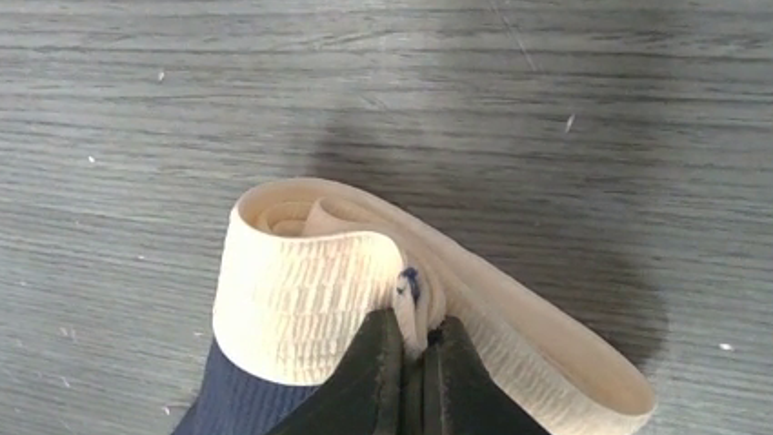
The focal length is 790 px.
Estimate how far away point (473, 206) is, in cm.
14.5
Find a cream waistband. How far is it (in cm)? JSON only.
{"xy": [331, 257], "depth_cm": 14.0}
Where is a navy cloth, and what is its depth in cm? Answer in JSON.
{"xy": [240, 406], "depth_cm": 15.8}
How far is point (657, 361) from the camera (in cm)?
15.0
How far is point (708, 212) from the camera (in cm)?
13.0
